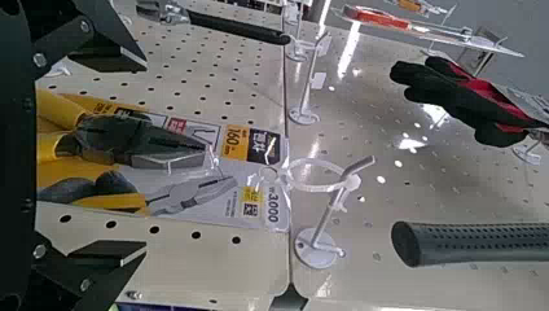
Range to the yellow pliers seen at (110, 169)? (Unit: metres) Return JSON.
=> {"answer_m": 0.129}
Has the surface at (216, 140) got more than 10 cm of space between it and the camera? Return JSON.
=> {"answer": true}
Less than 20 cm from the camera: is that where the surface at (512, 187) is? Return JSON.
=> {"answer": false}
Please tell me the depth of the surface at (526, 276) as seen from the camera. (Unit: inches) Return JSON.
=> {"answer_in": 9.2}
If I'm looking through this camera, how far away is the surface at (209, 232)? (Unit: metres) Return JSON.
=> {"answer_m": 0.203}
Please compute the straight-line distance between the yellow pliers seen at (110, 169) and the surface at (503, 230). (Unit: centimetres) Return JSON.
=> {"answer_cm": 20.6}
